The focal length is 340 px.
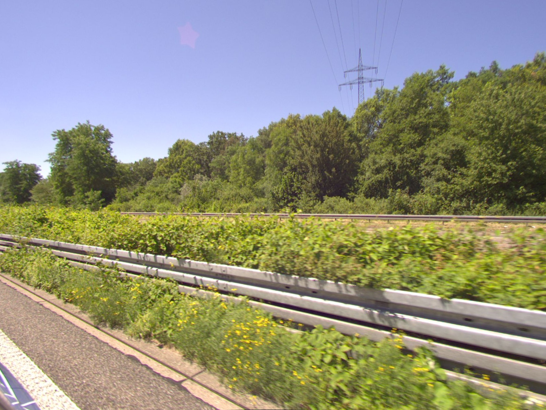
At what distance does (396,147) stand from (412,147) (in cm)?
145

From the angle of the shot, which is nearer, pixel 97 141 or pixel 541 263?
pixel 541 263

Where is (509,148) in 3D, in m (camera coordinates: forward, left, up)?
(19.85, -13.77, 3.19)

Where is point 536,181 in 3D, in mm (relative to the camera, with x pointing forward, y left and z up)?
(20811, -16041, 1374)

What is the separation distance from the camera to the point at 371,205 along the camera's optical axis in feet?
85.2

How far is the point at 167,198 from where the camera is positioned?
54.7m

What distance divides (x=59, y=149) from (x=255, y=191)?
52.4 metres

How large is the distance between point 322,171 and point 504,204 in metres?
14.0

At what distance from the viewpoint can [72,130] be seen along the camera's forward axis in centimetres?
7275

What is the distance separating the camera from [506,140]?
783 inches

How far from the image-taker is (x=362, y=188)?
1128 inches

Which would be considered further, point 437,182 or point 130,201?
point 130,201

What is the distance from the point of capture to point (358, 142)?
1391 inches

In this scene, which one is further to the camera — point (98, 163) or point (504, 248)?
point (98, 163)

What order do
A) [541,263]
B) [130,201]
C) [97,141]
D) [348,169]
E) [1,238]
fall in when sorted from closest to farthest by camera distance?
[541,263]
[1,238]
[348,169]
[130,201]
[97,141]

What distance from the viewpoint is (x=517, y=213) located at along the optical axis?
64.5ft

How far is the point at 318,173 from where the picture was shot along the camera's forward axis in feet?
98.2

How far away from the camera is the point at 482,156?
2053 cm

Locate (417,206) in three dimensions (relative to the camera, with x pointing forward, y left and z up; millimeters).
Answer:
(23472, -9960, -75)

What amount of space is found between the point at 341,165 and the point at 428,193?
785cm

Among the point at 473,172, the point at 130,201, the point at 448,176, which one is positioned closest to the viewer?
the point at 473,172

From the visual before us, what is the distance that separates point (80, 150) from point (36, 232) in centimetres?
6173

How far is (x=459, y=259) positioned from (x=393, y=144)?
28496 millimetres
